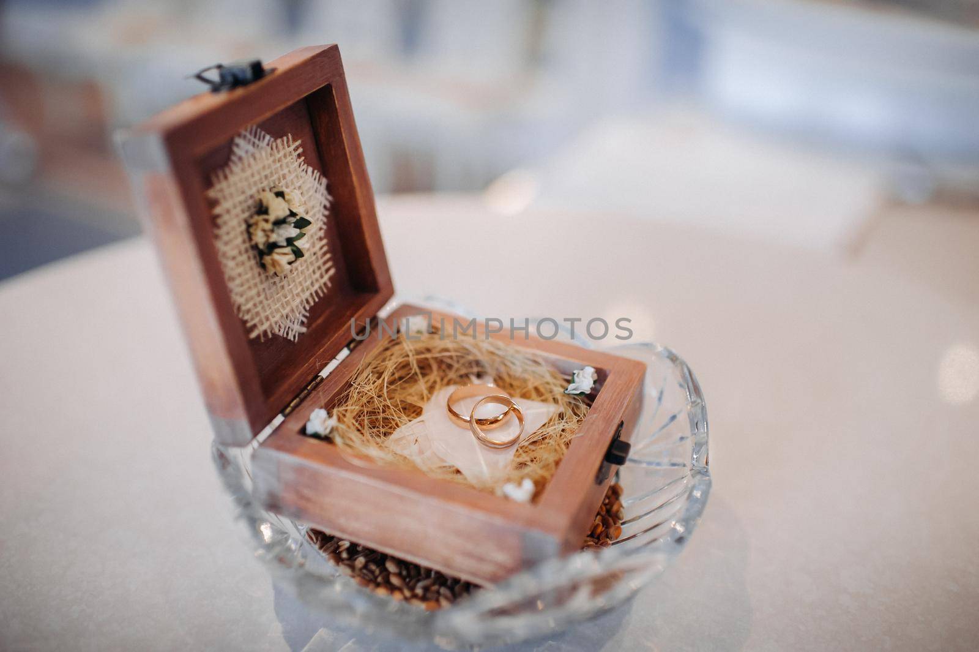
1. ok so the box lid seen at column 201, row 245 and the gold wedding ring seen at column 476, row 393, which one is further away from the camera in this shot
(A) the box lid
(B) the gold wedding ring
B
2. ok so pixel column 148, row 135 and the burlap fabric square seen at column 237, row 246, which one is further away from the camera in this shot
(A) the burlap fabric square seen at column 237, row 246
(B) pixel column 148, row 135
A
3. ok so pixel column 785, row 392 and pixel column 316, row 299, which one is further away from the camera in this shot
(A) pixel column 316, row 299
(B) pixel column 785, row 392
B
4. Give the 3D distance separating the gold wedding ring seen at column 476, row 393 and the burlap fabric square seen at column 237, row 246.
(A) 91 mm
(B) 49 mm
A
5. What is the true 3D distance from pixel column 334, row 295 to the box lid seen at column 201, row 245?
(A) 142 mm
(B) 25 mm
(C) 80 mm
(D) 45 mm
C
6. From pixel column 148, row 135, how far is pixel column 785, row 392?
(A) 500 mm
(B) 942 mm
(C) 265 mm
C
